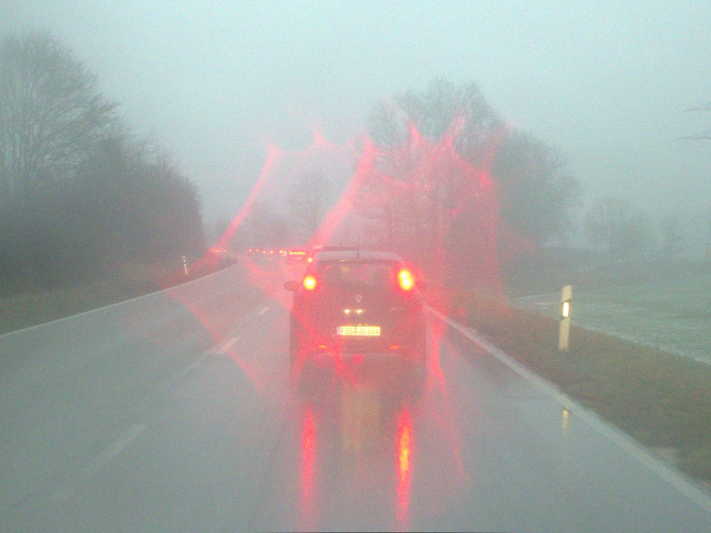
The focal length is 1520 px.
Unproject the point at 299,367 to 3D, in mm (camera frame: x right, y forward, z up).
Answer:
(-628, 17160, -1134)

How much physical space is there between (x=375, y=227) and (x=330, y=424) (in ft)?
7.65

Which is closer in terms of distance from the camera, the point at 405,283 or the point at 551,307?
the point at 405,283

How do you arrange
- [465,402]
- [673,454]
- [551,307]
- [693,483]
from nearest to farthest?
[693,483]
[673,454]
[465,402]
[551,307]

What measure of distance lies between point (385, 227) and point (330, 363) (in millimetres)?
1715

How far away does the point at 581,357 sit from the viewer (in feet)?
67.5

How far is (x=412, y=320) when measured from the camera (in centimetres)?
1746

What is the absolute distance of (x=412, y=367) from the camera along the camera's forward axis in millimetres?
17548

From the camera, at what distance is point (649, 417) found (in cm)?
1335

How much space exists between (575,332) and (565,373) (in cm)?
301

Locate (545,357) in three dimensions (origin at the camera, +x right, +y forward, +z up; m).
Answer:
(2.59, 20.74, -1.24)

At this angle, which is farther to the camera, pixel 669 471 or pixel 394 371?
pixel 394 371

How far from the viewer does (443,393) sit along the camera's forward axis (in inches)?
685

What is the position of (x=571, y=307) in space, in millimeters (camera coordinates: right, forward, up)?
(2952, 20755, -558)

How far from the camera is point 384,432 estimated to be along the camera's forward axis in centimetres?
1746

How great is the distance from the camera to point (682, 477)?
1018cm

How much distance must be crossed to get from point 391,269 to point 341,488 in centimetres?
256

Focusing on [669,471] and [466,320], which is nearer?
[669,471]

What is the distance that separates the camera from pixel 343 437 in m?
17.5

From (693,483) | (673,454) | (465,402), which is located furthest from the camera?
(465,402)

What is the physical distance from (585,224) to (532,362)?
1.99 meters

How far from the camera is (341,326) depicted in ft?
57.4

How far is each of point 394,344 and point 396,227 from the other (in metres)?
1.38
